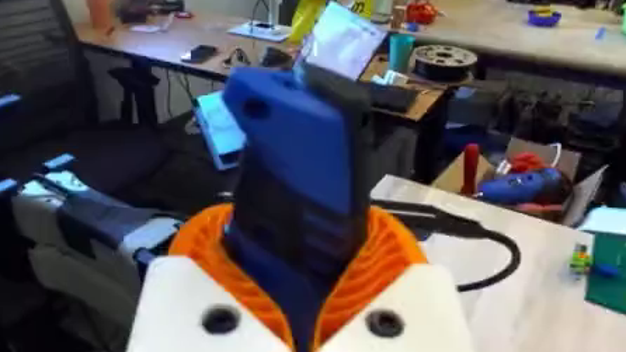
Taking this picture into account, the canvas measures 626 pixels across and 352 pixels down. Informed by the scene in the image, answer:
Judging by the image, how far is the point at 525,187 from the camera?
980 mm

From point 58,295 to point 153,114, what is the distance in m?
0.943

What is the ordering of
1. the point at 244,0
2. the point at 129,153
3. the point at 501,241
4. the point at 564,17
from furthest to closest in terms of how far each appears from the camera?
the point at 244,0
the point at 564,17
the point at 129,153
the point at 501,241

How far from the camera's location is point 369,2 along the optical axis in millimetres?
1946

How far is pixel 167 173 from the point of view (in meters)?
2.664

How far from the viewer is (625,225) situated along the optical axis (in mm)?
837

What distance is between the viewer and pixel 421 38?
209.2 centimetres

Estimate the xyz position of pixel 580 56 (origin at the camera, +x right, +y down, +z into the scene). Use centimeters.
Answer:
(97.8, -43.9, 193.7)

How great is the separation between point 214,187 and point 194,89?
32.64 inches

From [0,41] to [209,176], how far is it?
114.8 cm

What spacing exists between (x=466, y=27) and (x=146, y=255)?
2.119m

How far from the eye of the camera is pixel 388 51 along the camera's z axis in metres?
1.832

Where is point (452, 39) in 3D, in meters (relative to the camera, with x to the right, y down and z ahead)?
(0.551, -0.541, 2.072)

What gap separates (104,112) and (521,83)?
227.2 cm

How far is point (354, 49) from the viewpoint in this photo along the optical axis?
3.605 feet

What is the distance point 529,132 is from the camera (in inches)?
107.07

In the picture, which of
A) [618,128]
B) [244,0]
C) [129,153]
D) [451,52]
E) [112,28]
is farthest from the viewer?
[244,0]

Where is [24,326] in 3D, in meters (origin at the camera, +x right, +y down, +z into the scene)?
(-0.984, 0.513, 1.699)

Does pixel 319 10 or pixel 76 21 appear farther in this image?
pixel 76 21

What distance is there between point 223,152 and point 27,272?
1.704ft

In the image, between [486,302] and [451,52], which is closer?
[486,302]

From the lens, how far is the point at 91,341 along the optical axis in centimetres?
165.3

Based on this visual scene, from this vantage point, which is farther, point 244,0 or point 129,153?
point 244,0
